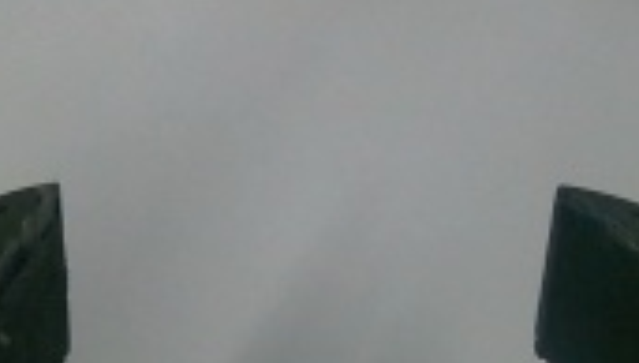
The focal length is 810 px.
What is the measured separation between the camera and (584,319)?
9.5 centimetres

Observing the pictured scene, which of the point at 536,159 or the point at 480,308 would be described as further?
the point at 536,159

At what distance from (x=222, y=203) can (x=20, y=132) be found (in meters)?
0.06

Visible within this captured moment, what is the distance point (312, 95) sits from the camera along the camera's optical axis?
0.779 feet

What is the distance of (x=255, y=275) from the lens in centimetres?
20.4

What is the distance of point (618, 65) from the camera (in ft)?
0.85

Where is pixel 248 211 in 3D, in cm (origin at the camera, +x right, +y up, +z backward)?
(-1.9, -0.8, -21.4)

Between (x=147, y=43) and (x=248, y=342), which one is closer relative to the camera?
(x=248, y=342)

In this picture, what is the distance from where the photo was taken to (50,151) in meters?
0.22

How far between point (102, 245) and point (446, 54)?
0.391 feet

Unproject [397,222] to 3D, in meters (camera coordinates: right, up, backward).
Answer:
(0.020, -0.011, -0.218)

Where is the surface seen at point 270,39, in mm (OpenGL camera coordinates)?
(-15, 43, -247)

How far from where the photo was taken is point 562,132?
0.792 ft

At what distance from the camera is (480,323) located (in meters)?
0.20

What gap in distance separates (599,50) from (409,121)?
69 mm

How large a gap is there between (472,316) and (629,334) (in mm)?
120

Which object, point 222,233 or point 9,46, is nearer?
point 222,233

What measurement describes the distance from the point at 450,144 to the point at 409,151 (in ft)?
0.04

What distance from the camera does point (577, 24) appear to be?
10.47 inches

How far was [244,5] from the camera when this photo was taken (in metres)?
0.25

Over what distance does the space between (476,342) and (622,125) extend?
0.283 feet
